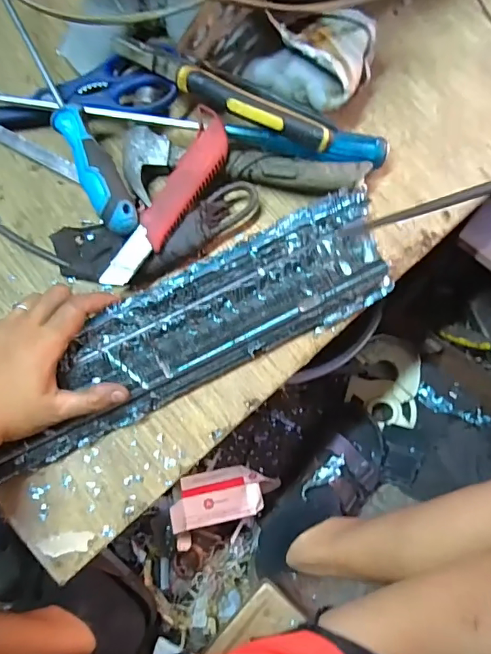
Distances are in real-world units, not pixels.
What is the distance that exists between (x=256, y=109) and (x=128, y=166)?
0.115 metres

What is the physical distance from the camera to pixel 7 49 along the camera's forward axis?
44.7cm

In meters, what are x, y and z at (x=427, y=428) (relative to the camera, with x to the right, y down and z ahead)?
(0.258, 0.145, 0.671)

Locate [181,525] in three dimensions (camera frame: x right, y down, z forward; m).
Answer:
(-0.087, 0.268, 0.629)

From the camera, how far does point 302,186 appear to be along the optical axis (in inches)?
15.80

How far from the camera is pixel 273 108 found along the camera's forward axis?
38.4 cm

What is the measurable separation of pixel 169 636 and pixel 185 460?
0.435 metres

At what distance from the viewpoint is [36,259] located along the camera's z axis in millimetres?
417

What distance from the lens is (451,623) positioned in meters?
0.380

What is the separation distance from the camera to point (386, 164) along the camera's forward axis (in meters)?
0.424

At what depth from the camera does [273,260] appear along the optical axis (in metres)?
0.387

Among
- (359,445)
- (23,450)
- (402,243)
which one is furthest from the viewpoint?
(359,445)

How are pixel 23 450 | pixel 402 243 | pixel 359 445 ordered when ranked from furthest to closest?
pixel 359 445, pixel 402 243, pixel 23 450

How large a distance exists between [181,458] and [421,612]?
0.243 metres

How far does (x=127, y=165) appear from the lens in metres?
0.404

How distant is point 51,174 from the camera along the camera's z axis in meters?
0.426

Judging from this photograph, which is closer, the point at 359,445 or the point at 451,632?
the point at 451,632

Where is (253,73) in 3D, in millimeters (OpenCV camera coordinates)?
(7, -215, 414)

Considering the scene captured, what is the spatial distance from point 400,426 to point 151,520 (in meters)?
0.385

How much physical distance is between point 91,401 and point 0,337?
8.3cm

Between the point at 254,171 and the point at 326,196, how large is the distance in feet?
0.208

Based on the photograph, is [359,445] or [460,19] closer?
[460,19]

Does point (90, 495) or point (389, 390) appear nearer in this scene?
point (90, 495)
